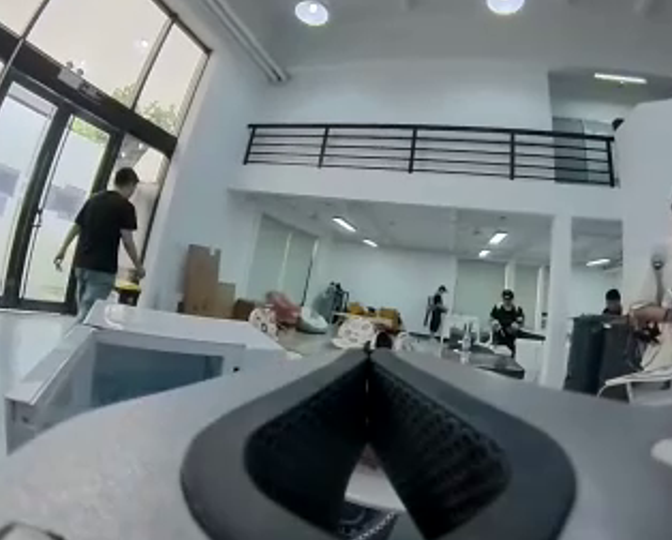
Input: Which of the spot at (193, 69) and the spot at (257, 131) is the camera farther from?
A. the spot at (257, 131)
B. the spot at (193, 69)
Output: A. the spot at (257, 131)
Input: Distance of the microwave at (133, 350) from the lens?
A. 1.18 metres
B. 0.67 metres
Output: B. 0.67 metres
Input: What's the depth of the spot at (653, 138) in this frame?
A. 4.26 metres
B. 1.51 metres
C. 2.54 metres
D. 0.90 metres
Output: C. 2.54 metres
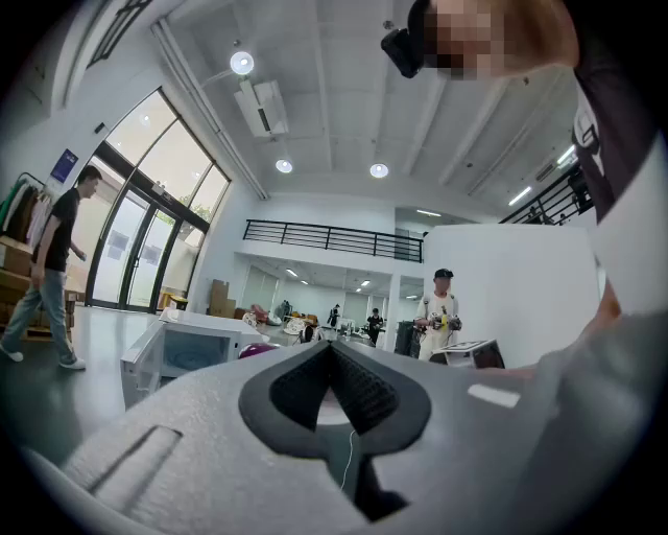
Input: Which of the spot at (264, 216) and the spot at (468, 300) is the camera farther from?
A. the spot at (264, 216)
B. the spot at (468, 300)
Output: A. the spot at (264, 216)
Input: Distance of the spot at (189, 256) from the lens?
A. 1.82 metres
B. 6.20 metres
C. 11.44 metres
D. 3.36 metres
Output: D. 3.36 metres
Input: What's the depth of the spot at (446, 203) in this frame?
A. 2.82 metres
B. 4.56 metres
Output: B. 4.56 metres
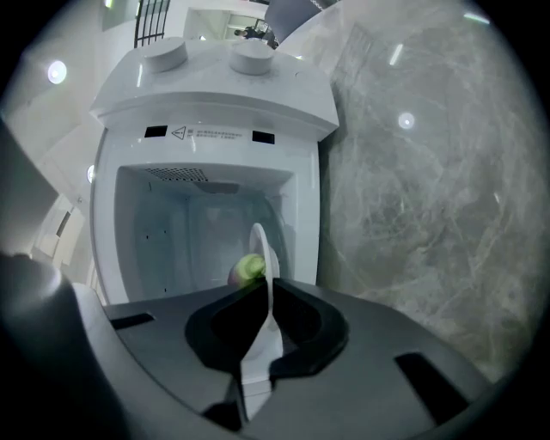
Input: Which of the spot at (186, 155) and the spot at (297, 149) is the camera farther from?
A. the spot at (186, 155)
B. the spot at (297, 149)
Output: B. the spot at (297, 149)
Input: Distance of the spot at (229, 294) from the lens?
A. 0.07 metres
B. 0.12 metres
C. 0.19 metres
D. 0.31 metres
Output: A. 0.07 metres
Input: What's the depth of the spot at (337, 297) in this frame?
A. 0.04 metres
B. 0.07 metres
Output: B. 0.07 metres
